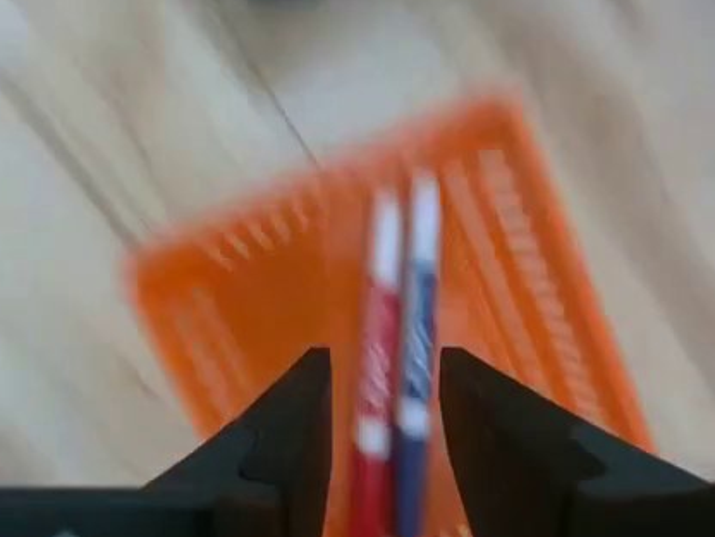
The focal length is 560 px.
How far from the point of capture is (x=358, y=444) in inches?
7.81

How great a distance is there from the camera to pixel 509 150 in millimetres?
155

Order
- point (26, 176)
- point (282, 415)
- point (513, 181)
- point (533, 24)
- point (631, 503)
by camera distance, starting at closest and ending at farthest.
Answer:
point (631, 503), point (282, 415), point (513, 181), point (26, 176), point (533, 24)

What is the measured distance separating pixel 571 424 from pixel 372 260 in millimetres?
129

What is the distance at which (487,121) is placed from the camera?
0.493 feet

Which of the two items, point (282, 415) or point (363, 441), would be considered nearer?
point (282, 415)

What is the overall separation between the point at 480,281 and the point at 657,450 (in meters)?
0.10

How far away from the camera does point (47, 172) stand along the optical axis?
0.18 meters

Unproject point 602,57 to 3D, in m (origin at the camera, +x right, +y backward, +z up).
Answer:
(0.090, -0.208, 0.077)

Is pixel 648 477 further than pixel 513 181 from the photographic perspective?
No

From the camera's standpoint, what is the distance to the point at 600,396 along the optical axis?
170 mm

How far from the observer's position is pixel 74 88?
18.1 cm

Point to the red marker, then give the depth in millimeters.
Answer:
(377, 370), 197 millimeters

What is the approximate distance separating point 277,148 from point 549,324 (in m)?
0.11

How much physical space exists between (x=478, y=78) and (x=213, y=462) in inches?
6.95

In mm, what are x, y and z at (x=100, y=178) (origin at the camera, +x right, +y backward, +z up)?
(-87, -185, 31)

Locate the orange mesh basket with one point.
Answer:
(519, 284)

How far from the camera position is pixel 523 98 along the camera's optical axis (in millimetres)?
205

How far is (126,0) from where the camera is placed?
0.18 meters
